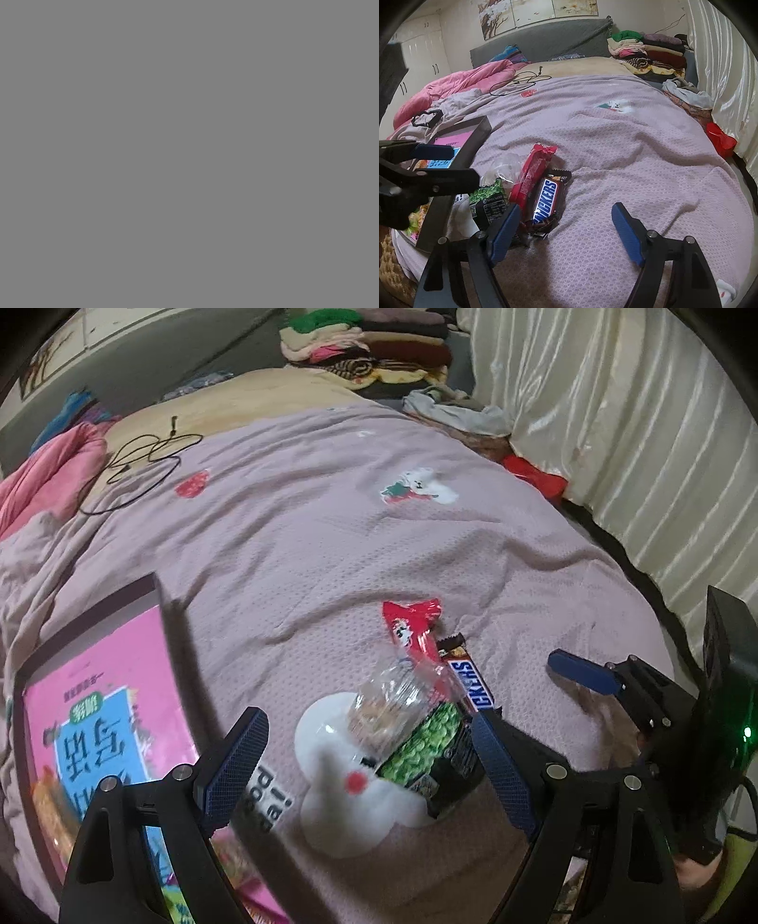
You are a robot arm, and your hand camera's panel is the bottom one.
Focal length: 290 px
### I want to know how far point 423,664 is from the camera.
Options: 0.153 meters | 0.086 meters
0.153 meters

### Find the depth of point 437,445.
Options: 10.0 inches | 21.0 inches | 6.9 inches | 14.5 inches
14.5 inches

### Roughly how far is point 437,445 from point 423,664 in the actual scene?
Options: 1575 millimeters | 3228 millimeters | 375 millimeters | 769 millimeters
375 millimeters

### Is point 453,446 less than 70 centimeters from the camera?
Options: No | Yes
Yes

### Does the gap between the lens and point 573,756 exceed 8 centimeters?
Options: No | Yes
Yes

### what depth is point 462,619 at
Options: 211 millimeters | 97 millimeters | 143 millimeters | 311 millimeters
211 millimeters

